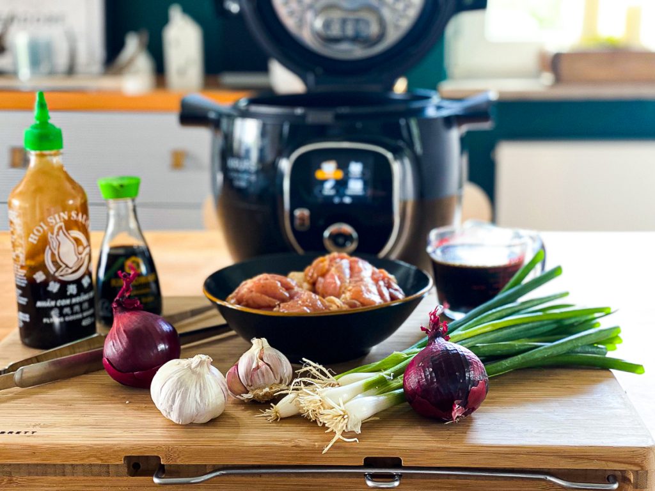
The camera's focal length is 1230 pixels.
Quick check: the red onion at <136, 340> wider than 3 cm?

Yes.

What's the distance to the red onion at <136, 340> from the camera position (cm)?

102.1 cm.

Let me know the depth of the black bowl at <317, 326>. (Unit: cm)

103.8 cm.

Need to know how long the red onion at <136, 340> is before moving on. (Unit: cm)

9.7 cm.

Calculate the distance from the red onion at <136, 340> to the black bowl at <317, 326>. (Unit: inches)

6.0 in.

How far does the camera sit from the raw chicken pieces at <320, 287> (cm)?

111.2 cm.

